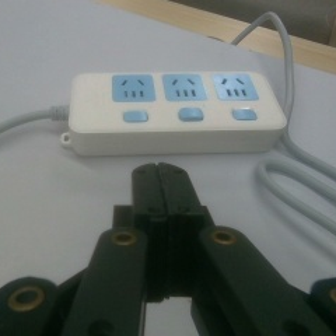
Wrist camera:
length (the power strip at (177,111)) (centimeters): 16.4
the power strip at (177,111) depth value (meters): 0.234
